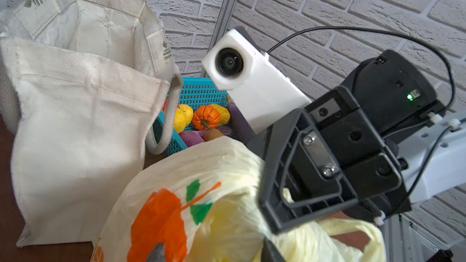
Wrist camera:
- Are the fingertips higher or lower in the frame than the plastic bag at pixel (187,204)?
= lower
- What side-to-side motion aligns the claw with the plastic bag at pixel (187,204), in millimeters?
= left: 12
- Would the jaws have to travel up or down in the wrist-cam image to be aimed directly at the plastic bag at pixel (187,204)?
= up
